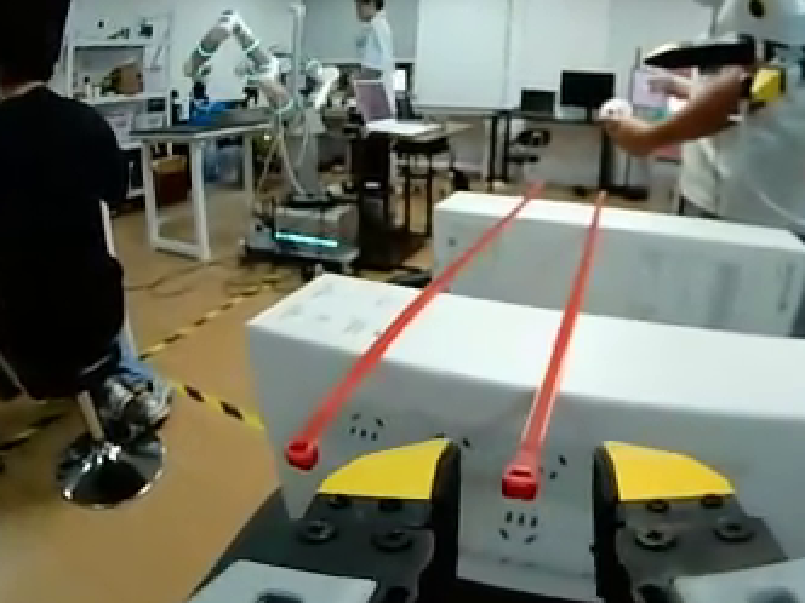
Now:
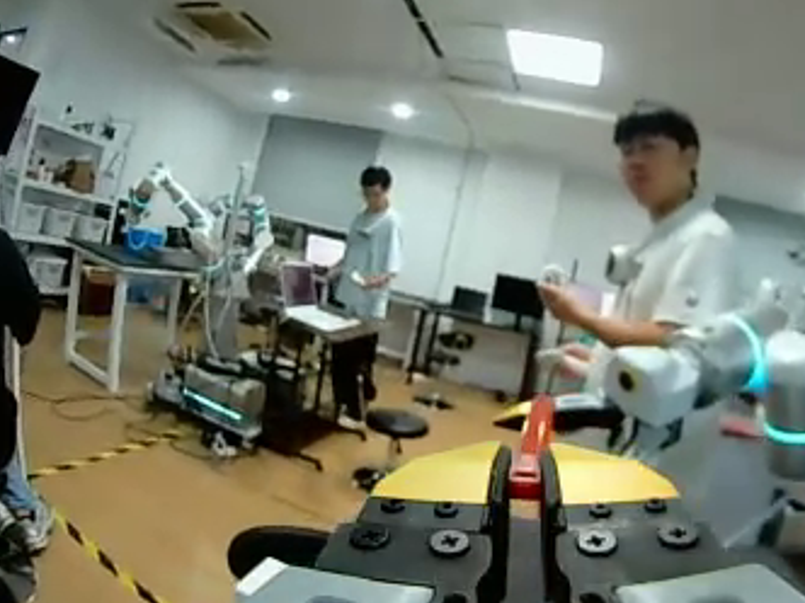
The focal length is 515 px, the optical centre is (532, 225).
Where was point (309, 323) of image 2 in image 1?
[391, 132]
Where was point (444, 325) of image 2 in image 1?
[518, 127]
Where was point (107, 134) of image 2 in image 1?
[146, 32]
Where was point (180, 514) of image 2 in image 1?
hidden
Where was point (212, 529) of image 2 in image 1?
hidden
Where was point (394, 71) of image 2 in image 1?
out of view
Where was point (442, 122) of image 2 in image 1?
out of view
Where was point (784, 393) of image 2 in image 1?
out of view
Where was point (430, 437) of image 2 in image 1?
hidden
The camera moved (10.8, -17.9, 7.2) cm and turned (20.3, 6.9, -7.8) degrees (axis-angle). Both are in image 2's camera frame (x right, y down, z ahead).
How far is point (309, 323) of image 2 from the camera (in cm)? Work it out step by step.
In image 1: (391, 132)
Lens distortion: too large to triangulate
Estimated depth ≈ 217.7 cm
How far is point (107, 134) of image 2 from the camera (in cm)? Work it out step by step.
In image 1: (146, 32)
Lens distortion: too large to triangulate
Estimated depth ≈ 334.8 cm
